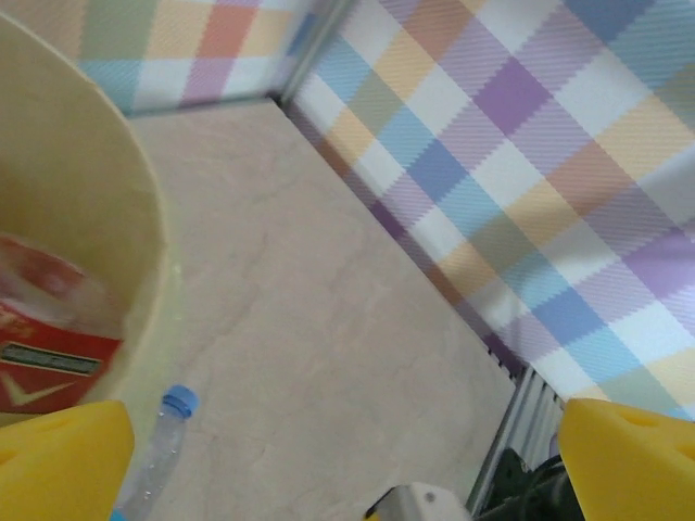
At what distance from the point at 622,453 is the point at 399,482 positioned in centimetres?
50.7

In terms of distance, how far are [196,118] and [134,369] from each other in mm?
630

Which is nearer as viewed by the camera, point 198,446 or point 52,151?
point 52,151

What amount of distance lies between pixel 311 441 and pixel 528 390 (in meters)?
0.474

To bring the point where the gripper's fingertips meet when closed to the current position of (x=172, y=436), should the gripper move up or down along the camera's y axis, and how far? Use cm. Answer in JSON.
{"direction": "down", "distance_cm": 12.8}

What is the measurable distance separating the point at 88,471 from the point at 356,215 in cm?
71.9

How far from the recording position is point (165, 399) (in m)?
0.388

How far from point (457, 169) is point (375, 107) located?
19.7 cm

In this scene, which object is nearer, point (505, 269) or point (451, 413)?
point (451, 413)

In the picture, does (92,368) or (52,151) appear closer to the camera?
(92,368)

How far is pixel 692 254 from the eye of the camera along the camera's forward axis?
0.619 meters

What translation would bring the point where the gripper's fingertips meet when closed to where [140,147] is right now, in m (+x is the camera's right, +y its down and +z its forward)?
(-0.093, -0.088, 0.101)

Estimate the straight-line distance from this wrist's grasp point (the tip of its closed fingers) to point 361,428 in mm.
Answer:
475

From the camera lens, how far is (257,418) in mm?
468

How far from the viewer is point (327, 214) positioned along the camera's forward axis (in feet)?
2.417

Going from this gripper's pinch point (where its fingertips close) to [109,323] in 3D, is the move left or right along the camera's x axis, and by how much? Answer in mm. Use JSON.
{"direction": "left", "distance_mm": 95}

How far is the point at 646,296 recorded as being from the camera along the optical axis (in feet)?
2.206

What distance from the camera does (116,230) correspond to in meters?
0.208

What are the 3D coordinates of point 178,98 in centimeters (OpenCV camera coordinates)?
(-26.2, -26.4, 68.3)

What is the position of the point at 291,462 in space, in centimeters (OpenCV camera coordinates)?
(-5.4, 21.8, 46.1)

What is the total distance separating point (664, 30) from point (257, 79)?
631 millimetres

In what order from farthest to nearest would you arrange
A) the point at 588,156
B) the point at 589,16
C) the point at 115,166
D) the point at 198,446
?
the point at 588,156
the point at 589,16
the point at 198,446
the point at 115,166

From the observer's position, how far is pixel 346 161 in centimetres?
88.6

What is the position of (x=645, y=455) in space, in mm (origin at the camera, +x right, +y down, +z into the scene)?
(49, 31, 68)

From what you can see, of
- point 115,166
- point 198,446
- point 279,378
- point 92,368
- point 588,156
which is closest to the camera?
point 92,368

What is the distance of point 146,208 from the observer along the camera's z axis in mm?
186

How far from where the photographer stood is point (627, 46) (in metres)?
0.576
